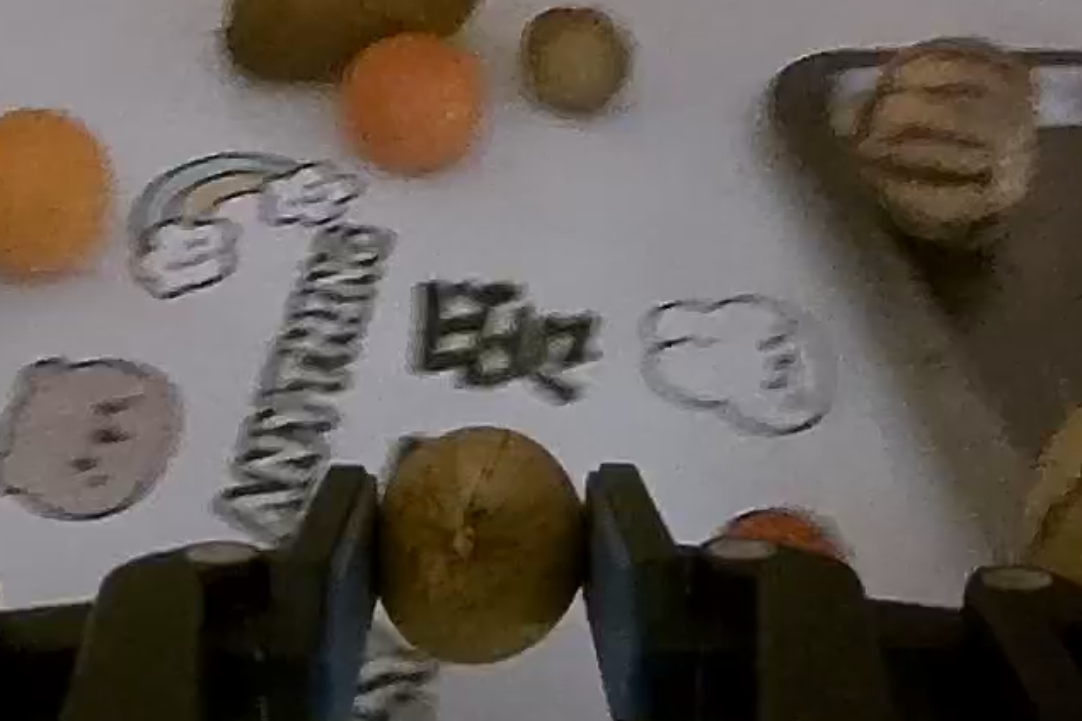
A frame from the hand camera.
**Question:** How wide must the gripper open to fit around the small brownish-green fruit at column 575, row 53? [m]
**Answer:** roughly 0.028 meters

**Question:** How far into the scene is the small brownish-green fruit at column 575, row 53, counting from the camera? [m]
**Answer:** roughly 0.318 meters

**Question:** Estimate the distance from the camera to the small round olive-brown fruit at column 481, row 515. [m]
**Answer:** roughly 0.137 meters

